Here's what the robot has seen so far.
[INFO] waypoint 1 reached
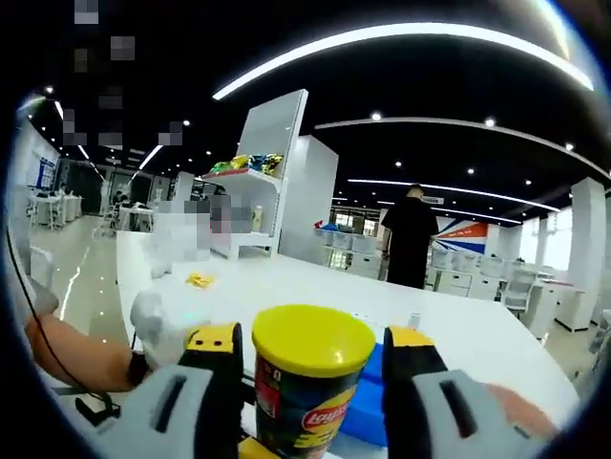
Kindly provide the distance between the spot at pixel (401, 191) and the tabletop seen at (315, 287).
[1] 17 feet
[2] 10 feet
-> [1] 17 feet
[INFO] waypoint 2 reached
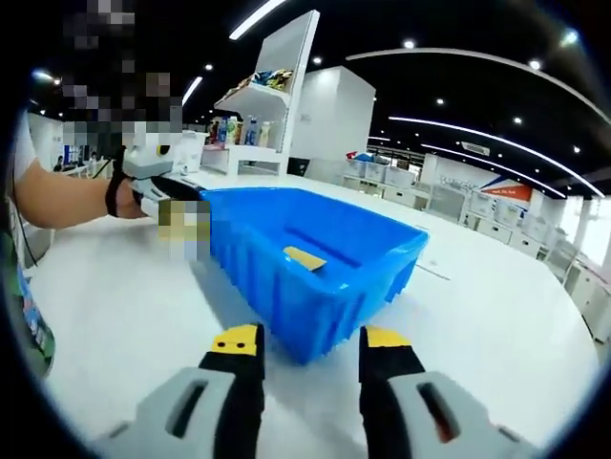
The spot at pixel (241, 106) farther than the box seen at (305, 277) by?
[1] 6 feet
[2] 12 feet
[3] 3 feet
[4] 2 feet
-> [3] 3 feet
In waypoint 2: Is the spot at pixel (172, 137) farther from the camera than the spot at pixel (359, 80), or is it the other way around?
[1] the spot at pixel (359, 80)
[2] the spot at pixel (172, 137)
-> [1] the spot at pixel (359, 80)
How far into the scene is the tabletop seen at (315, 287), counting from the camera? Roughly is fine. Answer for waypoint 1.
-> 3 feet
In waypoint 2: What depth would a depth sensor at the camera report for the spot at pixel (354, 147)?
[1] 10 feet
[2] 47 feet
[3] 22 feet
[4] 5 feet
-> [1] 10 feet
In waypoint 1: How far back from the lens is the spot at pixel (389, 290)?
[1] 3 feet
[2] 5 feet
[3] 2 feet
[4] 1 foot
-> [1] 3 feet
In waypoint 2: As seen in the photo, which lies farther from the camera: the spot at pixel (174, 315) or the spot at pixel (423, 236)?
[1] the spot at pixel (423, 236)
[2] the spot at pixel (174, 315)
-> [1] the spot at pixel (423, 236)
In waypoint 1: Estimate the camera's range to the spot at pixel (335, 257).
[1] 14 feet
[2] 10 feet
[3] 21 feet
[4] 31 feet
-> [2] 10 feet
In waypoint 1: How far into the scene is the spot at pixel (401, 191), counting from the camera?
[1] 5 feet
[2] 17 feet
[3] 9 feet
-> [2] 17 feet
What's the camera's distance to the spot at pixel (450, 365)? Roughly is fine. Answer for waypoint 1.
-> 1 foot
